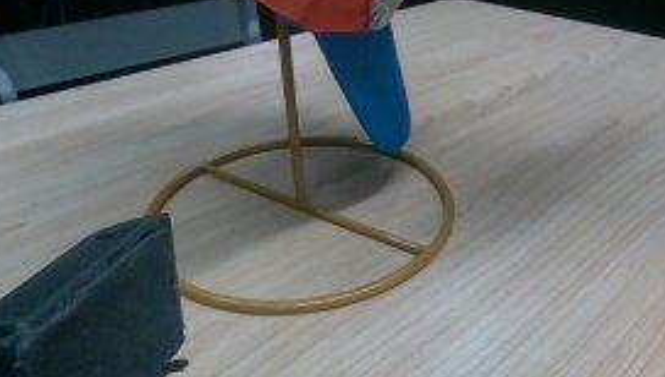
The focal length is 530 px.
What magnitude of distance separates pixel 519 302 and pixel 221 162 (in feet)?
0.651

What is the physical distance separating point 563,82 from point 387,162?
7.88 inches

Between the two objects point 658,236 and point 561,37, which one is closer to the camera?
point 658,236

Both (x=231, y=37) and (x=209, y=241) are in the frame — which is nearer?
(x=209, y=241)

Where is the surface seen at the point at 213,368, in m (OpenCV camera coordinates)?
(-0.043, 0.066, 0.196)

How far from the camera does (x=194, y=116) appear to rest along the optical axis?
1.333ft

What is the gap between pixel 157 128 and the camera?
389 mm

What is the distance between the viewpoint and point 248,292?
0.756 ft

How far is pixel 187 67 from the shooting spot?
50.5 centimetres

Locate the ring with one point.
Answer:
[304, 294]

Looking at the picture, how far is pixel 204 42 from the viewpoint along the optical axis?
72.86 inches

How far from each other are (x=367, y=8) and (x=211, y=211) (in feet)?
0.454

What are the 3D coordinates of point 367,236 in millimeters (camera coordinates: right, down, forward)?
(18, 24, 259)

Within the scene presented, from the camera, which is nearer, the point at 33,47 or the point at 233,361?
the point at 233,361

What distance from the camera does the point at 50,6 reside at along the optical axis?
5.741 ft

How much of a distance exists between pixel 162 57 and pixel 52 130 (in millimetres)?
1478

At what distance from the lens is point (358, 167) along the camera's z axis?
12.63 inches

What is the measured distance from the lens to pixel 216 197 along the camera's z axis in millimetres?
301
